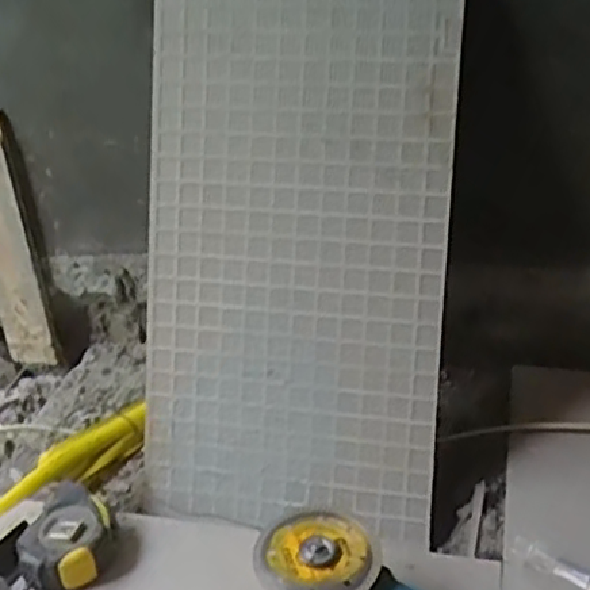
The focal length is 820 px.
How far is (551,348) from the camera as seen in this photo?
3.103ft

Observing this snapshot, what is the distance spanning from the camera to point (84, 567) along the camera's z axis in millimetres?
732

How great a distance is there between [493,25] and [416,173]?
6.92 inches

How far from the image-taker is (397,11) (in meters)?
0.742

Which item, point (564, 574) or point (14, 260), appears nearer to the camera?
point (564, 574)

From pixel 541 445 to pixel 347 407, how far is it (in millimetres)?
224

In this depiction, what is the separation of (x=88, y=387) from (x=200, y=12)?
1.629 feet

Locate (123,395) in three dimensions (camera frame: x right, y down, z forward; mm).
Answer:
(-210, 124, 1022)

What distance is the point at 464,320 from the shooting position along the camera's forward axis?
0.966 meters

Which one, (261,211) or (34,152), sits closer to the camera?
(261,211)

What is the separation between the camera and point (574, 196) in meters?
0.829

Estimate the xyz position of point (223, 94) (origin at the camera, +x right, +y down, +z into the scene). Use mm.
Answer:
(-68, -193, 791)

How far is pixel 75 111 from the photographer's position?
90.8cm

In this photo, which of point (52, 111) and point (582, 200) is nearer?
point (582, 200)

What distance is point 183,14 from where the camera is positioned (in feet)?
2.579

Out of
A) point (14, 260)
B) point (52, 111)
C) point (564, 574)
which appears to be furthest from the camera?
point (14, 260)

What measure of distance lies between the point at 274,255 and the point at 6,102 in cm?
37.5

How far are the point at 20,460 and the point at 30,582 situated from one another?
0.236 m

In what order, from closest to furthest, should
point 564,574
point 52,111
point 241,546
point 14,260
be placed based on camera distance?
1. point 564,574
2. point 241,546
3. point 52,111
4. point 14,260

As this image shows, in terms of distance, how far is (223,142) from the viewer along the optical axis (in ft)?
2.619

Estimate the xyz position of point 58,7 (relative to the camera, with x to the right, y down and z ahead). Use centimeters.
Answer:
(-24.2, -29.6, 85.6)

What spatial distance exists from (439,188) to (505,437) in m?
0.291

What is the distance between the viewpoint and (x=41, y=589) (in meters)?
0.729
